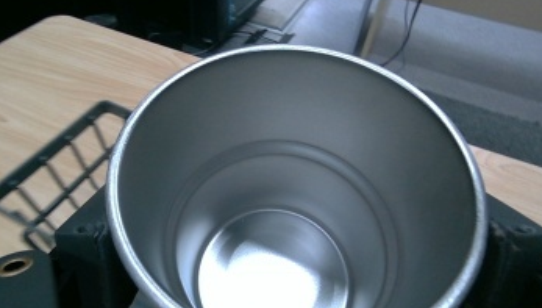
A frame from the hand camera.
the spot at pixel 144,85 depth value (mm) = 394
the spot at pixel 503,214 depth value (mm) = 70
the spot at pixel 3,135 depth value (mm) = 326
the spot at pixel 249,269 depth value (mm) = 122
